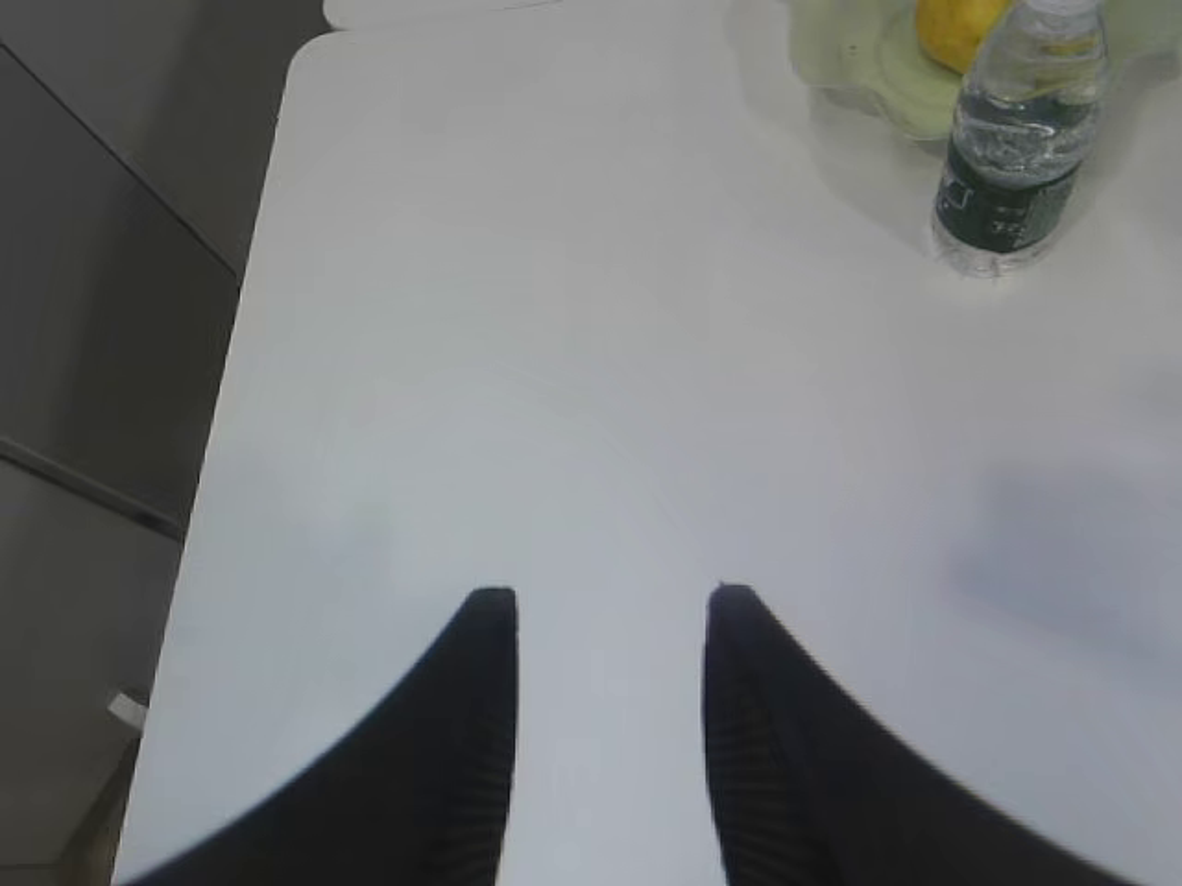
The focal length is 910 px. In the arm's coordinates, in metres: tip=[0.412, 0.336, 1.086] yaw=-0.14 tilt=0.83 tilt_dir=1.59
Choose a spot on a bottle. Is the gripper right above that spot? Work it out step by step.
Bottle: at (1022, 137)
Where the gripper would land: (720, 796)
Offset right in the picture ≈ 0.147 m
Offset up in the picture ≈ 0.258 m
Picture right, in the arm's axes = (cos(yaw), sin(yaw)) = (cos(-0.14), sin(-0.14)) = (0.990, -0.140)
Picture up, in the arm's axes = (-sin(yaw), cos(yaw)) = (0.140, 0.990)
Move = offset right × picture right + offset up × picture up = 0.147 × (0.990, -0.140) + 0.258 × (0.140, 0.990) = (0.182, 0.235) m
New position = tip + move = (0.412, 0.336) + (0.182, 0.235) = (0.594, 0.571) m
Distance to move = √(0.182² + 0.235²) = 0.297 m
Lined up (within 0.02 m)? 0.297 ≥ 0.02, so no
